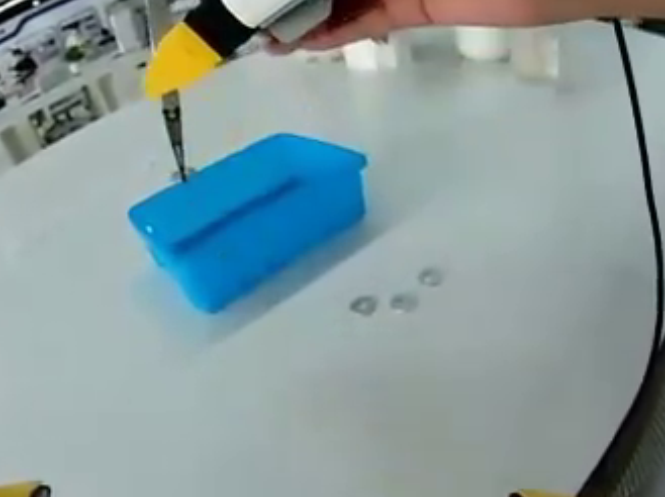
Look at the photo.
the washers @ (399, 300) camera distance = 27 centimetres
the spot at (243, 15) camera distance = 15 centimetres
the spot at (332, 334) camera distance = 26 centimetres
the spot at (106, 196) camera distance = 50 centimetres
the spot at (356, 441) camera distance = 20 centimetres
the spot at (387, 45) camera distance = 71 centimetres
